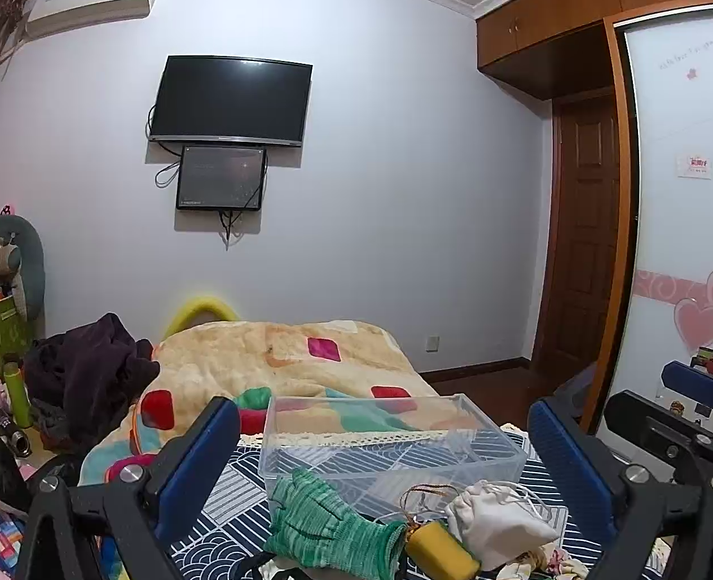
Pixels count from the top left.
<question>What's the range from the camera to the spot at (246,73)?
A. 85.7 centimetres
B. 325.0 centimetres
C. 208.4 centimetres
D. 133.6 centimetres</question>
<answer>D.</answer>
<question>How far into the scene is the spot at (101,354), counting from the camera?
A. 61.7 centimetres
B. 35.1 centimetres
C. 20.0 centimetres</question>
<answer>A.</answer>
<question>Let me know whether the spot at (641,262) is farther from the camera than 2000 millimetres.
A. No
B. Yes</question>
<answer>A.</answer>
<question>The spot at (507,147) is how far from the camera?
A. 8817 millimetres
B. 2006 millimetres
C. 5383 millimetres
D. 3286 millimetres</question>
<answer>B.</answer>
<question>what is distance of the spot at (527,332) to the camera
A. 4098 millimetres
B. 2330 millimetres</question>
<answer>B.</answer>
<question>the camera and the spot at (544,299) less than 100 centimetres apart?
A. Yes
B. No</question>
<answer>B.</answer>
